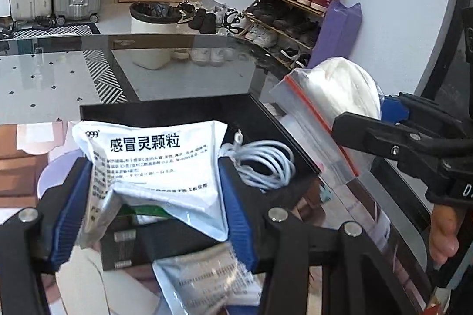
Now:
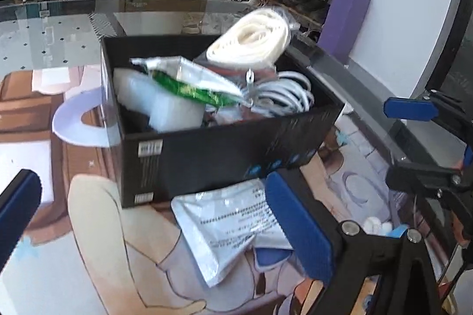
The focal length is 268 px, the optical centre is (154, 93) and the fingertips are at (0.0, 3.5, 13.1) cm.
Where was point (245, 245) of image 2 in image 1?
[219, 305]
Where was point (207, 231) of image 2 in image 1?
[185, 292]
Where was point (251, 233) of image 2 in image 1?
[225, 293]
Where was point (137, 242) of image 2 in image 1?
[120, 309]
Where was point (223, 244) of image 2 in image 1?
[199, 303]
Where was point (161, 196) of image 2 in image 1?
[142, 259]
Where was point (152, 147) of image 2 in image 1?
[127, 235]
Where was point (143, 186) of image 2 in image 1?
[121, 256]
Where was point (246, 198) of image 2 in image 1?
[222, 259]
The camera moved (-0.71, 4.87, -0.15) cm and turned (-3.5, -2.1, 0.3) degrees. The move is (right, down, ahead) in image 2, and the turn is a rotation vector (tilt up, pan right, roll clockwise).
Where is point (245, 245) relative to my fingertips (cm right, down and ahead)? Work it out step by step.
In image 1: (219, 305)
Lens distortion: too large to triangulate
Depth by eye ≈ 14.0 cm
Right of the camera ≈ 5.6 cm
Down from the camera ≈ 9.4 cm
From the fingertips = (right, down, depth) - fingertips = (5.6, 9.4, 14.0) - (0.0, 3.5, 13.1) = (5.6, 5.9, 0.9) cm
Between the fingers? no
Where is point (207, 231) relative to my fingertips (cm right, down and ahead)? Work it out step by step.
In image 1: (185, 292)
Lens distortion: too large to triangulate
Depth by eye ≈ 15.7 cm
Right of the camera ≈ 3.5 cm
Down from the camera ≈ 9.1 cm
From the fingertips = (right, down, depth) - fingertips = (3.5, 9.1, 15.7) - (0.0, 3.5, 13.1) = (3.5, 5.6, 2.6) cm
Between the fingers? no
